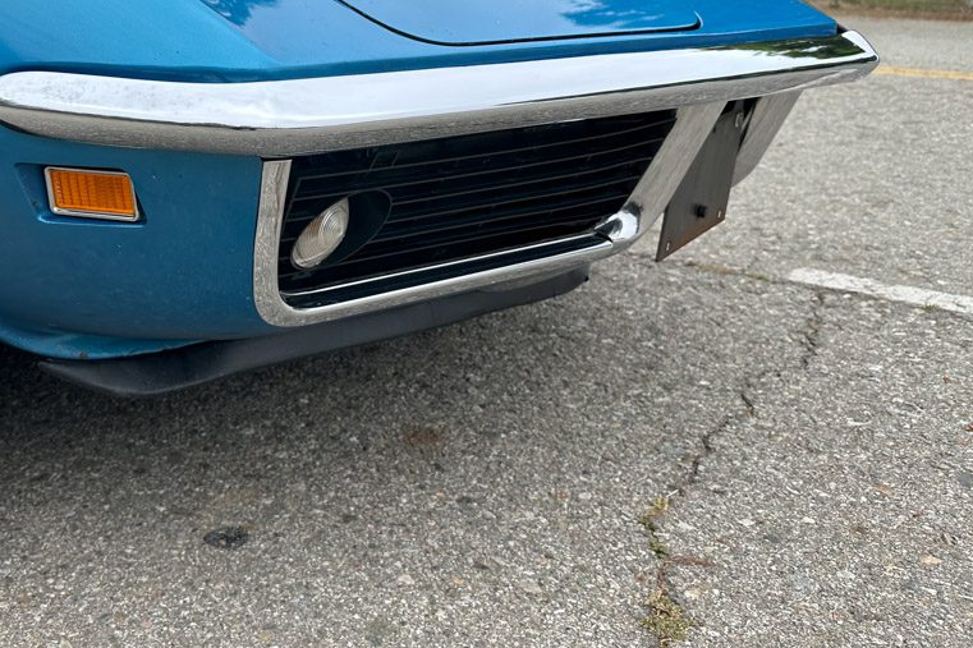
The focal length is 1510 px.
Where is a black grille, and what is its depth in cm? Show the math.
Pixel: (464, 200)
Edges: (279, 249), (669, 129)
Apparent size = √((669 − 279)² + (249 − 129)²) = 408 px
Physical size ≈ 49.2 cm
Depth = focal length × physical size / apparent size = 1510 × 49.2 / 408 = 182.1 cm
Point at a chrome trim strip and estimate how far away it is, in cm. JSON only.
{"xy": [408, 97], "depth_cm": 160.1}
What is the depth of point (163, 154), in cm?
156.4
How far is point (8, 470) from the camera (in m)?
2.036
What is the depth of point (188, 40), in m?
1.563
